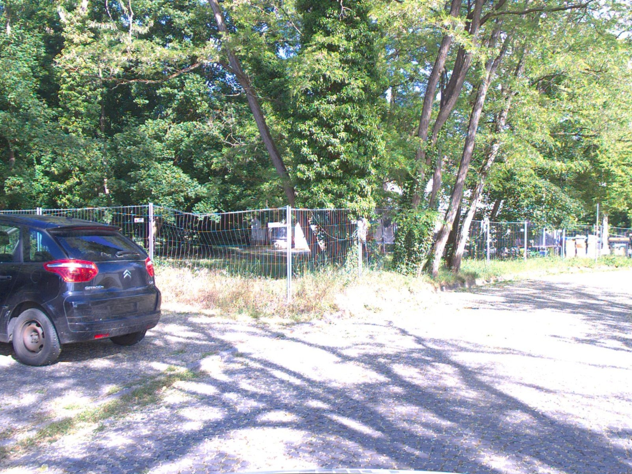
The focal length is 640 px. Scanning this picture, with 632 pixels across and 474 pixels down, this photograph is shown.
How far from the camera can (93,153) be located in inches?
1242

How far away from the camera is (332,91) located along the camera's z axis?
15005 millimetres

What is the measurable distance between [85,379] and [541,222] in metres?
24.1

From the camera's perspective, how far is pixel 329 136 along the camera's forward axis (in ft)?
47.9

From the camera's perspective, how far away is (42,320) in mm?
7142

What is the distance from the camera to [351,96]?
46.4ft

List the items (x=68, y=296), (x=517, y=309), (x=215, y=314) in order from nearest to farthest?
1. (x=68, y=296)
2. (x=215, y=314)
3. (x=517, y=309)

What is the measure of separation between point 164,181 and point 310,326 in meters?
21.3

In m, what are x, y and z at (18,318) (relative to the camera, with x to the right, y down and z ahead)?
(-3.46, 0.91, 7.41)

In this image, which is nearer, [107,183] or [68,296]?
[68,296]

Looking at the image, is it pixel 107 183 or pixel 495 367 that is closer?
pixel 495 367

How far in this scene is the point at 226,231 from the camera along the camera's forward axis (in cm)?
4147

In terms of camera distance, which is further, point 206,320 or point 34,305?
point 206,320

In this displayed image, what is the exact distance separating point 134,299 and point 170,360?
855 millimetres

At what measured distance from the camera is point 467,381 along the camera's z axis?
266 inches

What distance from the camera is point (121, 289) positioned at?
7.61m

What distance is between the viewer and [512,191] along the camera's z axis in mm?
28391

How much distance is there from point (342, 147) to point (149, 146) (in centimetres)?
1786

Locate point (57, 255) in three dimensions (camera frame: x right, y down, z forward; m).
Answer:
(-2.98, 0.20, 7.35)

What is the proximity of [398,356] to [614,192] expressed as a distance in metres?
43.4

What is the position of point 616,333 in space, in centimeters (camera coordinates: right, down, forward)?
(498, 153, 1056)

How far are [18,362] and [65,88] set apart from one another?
2575 centimetres

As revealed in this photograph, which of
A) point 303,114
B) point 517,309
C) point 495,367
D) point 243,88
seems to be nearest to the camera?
point 495,367
